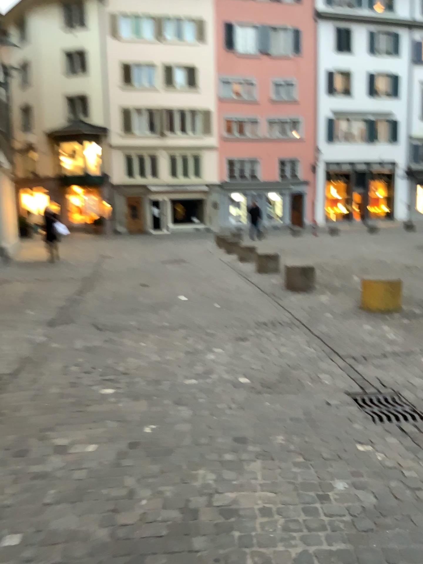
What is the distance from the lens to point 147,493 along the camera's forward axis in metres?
2.19

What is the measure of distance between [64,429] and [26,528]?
938 mm

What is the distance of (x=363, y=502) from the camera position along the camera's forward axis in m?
2.09

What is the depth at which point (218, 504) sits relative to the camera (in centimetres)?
208

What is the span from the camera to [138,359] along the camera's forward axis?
13.6ft

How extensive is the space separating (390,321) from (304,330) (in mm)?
948

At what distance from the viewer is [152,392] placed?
3420 millimetres

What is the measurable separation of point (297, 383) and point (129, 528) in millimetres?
1907

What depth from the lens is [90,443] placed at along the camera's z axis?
272 centimetres

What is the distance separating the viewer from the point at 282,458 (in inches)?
97.4

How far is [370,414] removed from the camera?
9.90ft

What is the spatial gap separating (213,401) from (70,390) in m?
1.12

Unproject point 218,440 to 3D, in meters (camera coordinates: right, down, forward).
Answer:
(0.04, 0.94, 2.67)

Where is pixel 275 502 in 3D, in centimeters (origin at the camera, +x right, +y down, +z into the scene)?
(29, 101, 210)

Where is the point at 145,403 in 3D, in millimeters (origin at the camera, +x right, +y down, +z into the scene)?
(-449, 877, 3236)

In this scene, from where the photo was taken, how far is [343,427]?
283 cm
